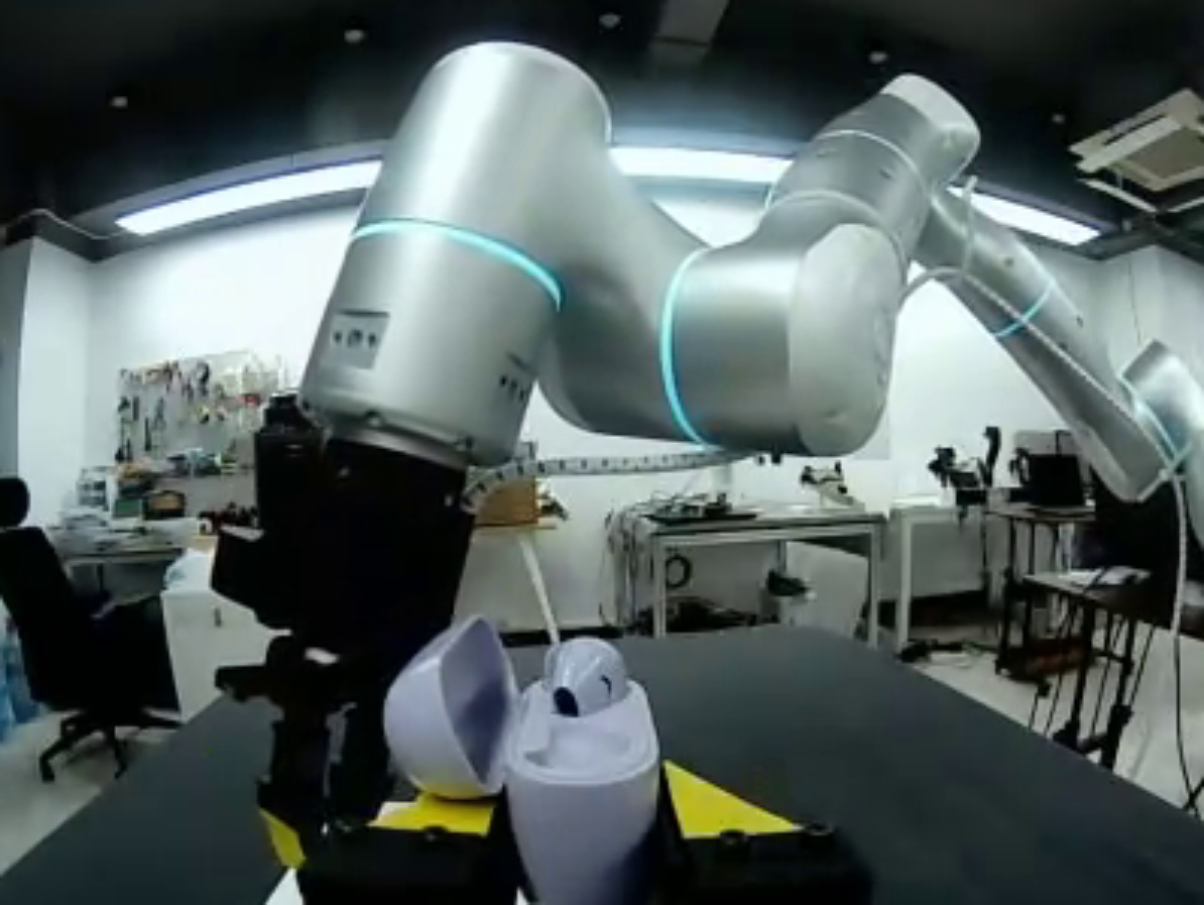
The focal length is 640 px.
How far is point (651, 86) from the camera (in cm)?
258.0
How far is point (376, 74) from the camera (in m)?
2.440
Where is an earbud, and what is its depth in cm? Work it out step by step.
Pixel: (588, 676)
Edge pixels: (568, 642), (601, 707)
Span in the image = √((601 - 568)² + (707 - 642)²) = 73 px
Real span ≈ 1.3 cm
Distance from the camera = focal length · real span / span in the image = 640 · 1.3 / 73 = 11.4 cm
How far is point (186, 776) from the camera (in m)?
0.382
